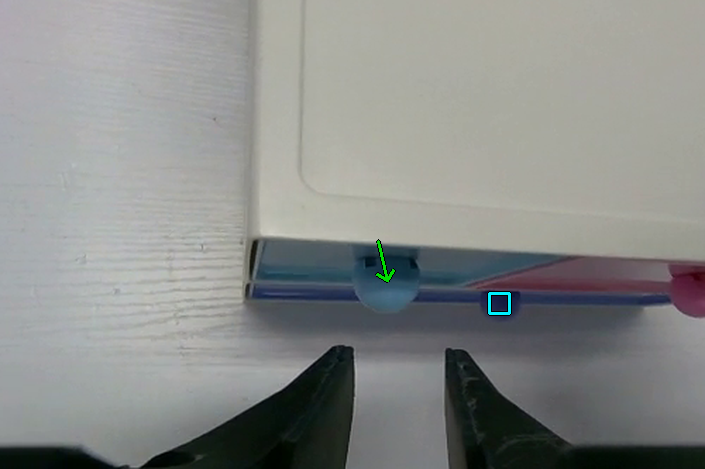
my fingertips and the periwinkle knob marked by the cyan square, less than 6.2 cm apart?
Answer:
nope
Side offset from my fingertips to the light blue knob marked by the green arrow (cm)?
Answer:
0.3 cm to the left
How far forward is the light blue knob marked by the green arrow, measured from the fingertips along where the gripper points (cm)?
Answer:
roughly 1.7 cm
